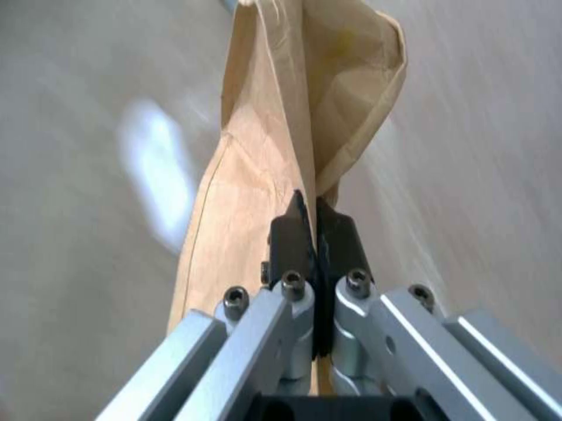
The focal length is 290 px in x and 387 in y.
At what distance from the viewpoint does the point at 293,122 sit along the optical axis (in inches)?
5.00

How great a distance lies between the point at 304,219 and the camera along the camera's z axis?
4.84 inches

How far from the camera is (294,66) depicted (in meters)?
0.128

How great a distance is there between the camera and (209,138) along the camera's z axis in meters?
0.524

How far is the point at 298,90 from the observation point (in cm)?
12.8
